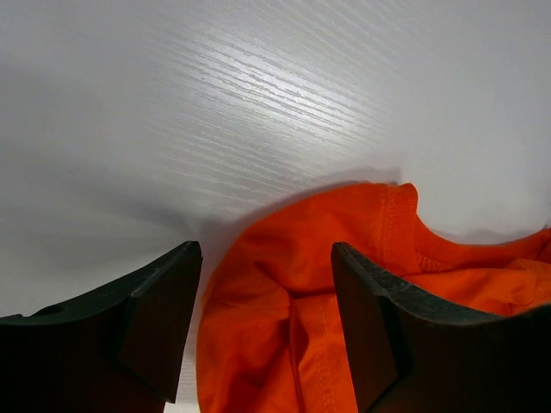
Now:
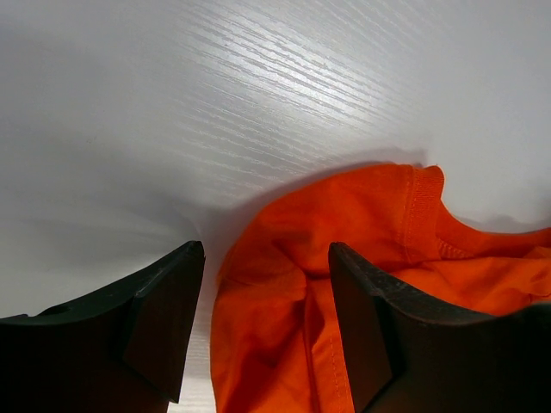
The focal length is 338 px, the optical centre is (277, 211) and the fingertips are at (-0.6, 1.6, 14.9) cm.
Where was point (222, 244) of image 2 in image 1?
[207, 265]
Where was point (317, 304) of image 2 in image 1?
[301, 322]
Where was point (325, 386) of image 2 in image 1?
[314, 404]
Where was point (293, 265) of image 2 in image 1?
[275, 284]
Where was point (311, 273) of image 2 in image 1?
[294, 291]
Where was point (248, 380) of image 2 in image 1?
[235, 402]
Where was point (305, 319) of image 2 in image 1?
[290, 338]
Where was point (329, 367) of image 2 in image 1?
[316, 385]
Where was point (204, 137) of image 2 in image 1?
[185, 165]
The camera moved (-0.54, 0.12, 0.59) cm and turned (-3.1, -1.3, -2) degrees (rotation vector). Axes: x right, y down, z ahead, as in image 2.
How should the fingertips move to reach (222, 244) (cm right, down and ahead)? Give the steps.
In image 1: (207, 265)
Lens distortion: small
With the camera's turn undone = (207, 265) rotated by (3.1, 1.3, 2) degrees = (214, 244)
Shift in x = 214 − 222 = -8 px, too small to triangulate
Depth by eye ≈ 15.6 cm
Right of the camera = (x − centre x) × depth ÷ focal length = (222 − 277) × 15.6 ÷ 338 = -2.5 cm
Down from the camera = (y − centre y) × depth ÷ focal length = (244 − 211) × 15.6 ÷ 338 = 1.5 cm
Offset = (right, down, depth) − fingertips = (-2.5, 1.5, 15.6) − (-0.6, 1.6, 14.9) = (-1.9, -0.1, 0.7) cm
Between the fingers? yes
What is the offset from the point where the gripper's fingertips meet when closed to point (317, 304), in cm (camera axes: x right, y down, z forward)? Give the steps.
In image 1: (301, 322)
Lens distortion: small
With the camera's turn undone = (301, 322) rotated by (3.1, 1.3, 2) degrees = (305, 303)
Shift in x = 305 − 317 = -12 px
Pixels from centre = 305 − 277 = 28 px
Depth = (focal length × move right − pixels from centre × move ahead) ÷ shift = (338 × (-0.54) − 28 × 0.59) ÷ (-12) = (-182.52 − 16.52) ÷ (-12) = -199.04 ÷ (-12) = 16.6 cm
Right of the camera = (x − centre x) × depth ÷ focal length = (317 − 277) × 16.6 ÷ 338 = 2.0 cm
Down from the camera = (y − centre y) × depth ÷ focal length = (304 − 211) × 16.6 ÷ 338 = 4.6 cm
Offset = (right, down, depth) − fingertips = (2.0, 4.6, 16.6) − (-0.6, 1.6, 14.9) = (2.6, 3.0, 1.7) cm
Between the fingers? no
